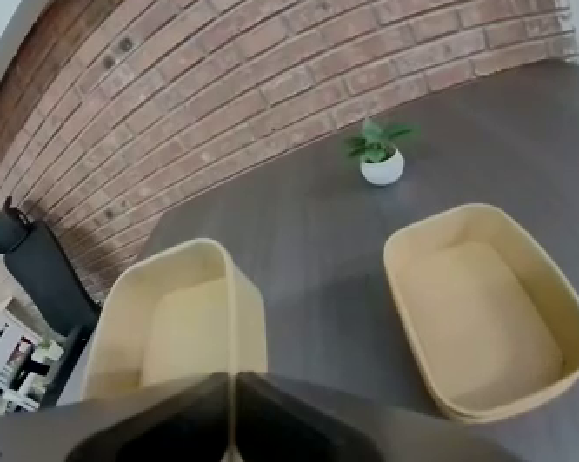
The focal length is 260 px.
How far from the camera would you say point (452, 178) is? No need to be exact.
About 14in
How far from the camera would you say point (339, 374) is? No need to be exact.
About 9in
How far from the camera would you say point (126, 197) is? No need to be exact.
About 30in
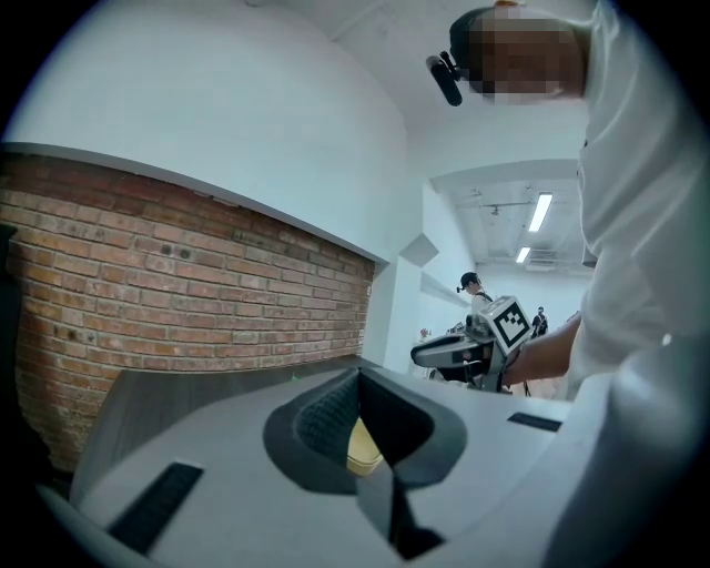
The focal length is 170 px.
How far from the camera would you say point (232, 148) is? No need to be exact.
About 16in
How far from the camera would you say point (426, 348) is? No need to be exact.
About 11in
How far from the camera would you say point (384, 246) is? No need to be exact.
About 42in
